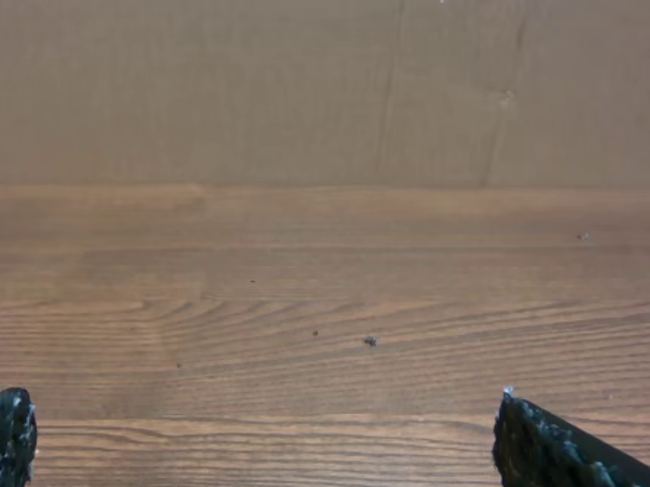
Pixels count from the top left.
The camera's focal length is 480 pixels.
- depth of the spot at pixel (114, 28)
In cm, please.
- 51.7 centimeters
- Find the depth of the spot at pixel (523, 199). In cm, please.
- 63.0 centimeters
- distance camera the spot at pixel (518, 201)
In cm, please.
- 62.4 centimeters
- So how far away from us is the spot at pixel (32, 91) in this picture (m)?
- 0.535 meters
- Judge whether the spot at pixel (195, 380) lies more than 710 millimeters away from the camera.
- No
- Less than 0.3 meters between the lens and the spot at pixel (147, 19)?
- No
